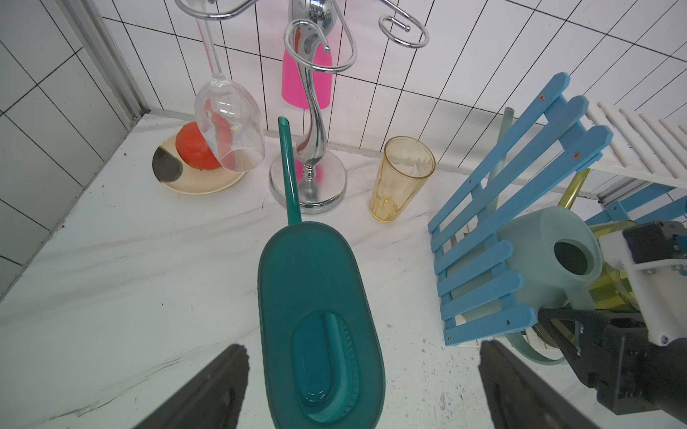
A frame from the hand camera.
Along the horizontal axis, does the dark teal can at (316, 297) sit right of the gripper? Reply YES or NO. NO
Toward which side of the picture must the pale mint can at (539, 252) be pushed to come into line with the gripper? left
